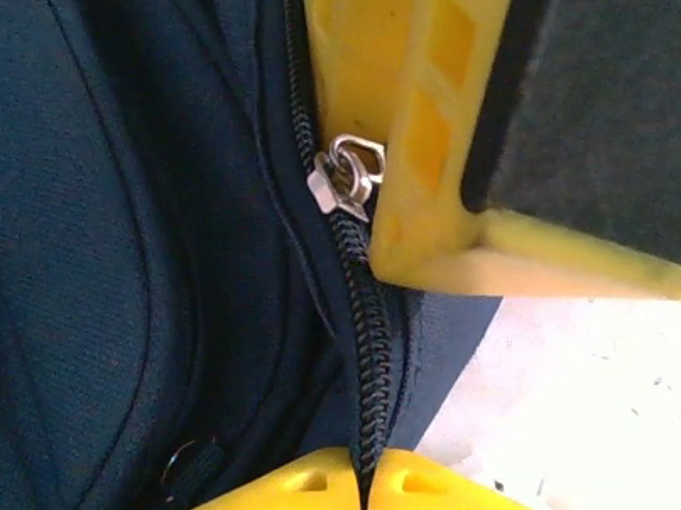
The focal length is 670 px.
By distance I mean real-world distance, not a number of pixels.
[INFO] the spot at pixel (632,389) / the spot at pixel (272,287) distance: 0.12 m
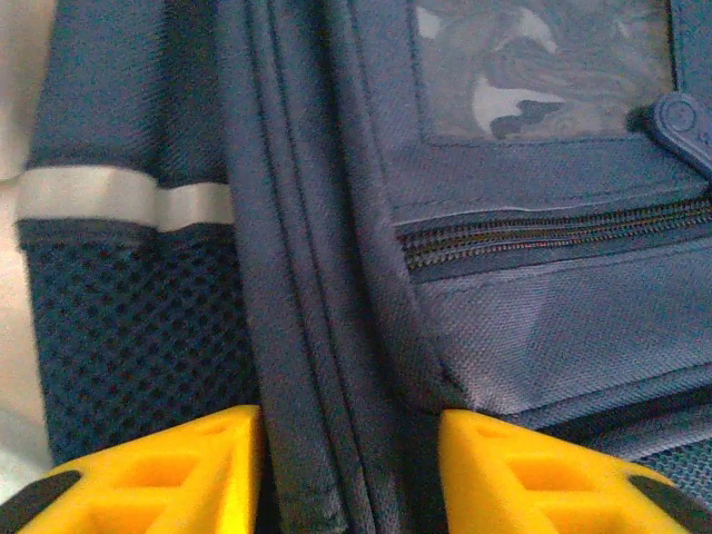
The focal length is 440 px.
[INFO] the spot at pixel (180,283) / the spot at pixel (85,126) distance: 0.04 m
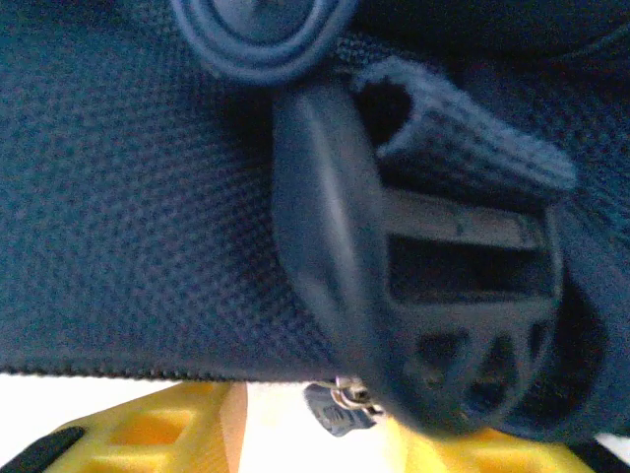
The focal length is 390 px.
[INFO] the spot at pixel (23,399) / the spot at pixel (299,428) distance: 0.13 m
